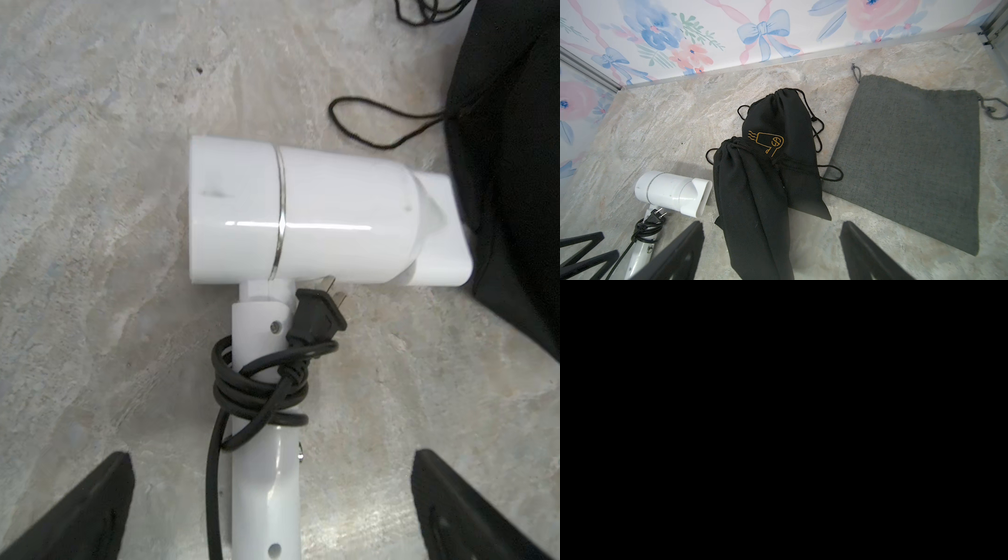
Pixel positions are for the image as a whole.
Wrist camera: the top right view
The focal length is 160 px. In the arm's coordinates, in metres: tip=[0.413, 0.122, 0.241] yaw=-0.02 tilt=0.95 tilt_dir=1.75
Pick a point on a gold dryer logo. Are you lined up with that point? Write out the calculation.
Gold dryer logo: pixel (775, 142)
Going straight down, the gripper lands at: (806, 225)
Offset right in the image ≈ -0.040 m
Offset up in the image ≈ 0.130 m
Image right, in the arm's axes = (cos(yaw), sin(yaw)) = (cos(-0.02), sin(-0.02)) = (1.000, -0.020)
Image up, in the arm's axes = (-sin(yaw), cos(yaw)) = (0.020, 1.000)
Move = offset right × image right + offset up × image up = -0.040 × (1.000, -0.020) + 0.130 × (0.020, 1.000) = (-0.037, 0.131) m
Target = tip + move = (0.413, 0.122) + (-0.037, 0.131) = (0.376, 0.253) m
Length of the move = √((-0.037)² + 0.131²) = 0.136 m
Lined up (within 0.02 m)? 0.136 ≥ 0.02, so no
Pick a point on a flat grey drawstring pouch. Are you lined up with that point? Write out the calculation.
Flat grey drawstring pouch: pixel (911, 155)
Going straight down, the gripper lands at: (806, 225)
Offset right in the image ≈ 0.192 m
Offset up in the image ≈ 0.105 m
Image right, in the arm's axes = (cos(yaw), sin(yaw)) = (cos(-0.02), sin(-0.02)) = (1.000, -0.020)
Image up, in the arm's axes = (-sin(yaw), cos(yaw)) = (0.020, 1.000)
Move = offset right × image right + offset up × image up = 0.192 × (1.000, -0.020) + 0.105 × (0.020, 1.000) = (0.194, 0.101) m
Target = tip + move = (0.413, 0.122) + (0.194, 0.101) = (0.607, 0.223) m
Length of the move = √(0.194² + 0.101²) = 0.219 m
Lined up (within 0.02 m)? 0.219 ≥ 0.02, so no
